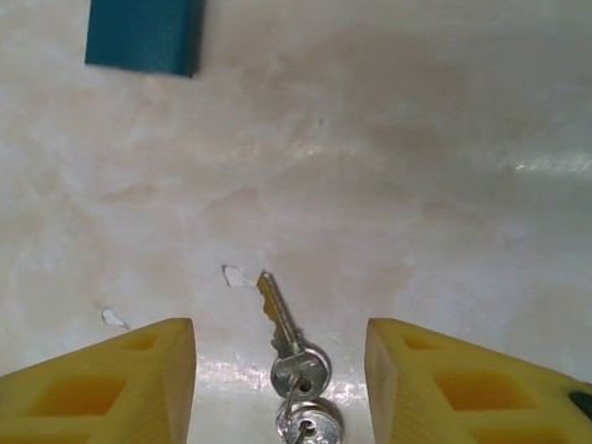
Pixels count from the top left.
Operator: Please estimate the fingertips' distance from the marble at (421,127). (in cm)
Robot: 8.2 cm.
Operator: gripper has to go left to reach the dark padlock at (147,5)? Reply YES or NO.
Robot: YES.
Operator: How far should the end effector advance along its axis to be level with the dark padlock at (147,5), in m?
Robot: 0.091 m.
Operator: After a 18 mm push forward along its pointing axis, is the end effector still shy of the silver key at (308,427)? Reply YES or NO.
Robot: YES.
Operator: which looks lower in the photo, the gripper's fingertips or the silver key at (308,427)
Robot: The silver key at (308,427).
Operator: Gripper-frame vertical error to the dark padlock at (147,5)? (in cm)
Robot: Up 4.8 cm.
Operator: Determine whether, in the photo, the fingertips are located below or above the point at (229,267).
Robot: Below.
